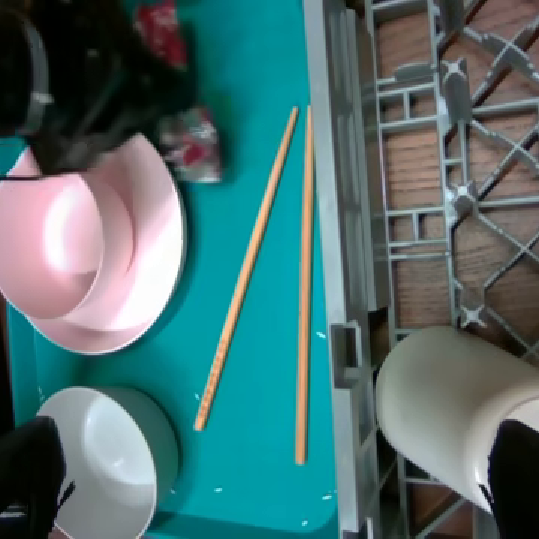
Input: Point to a white cup, then give the depth in mm.
Output: <481, 412>, 182 mm
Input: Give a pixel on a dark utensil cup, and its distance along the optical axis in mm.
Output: dark utensil cup not found
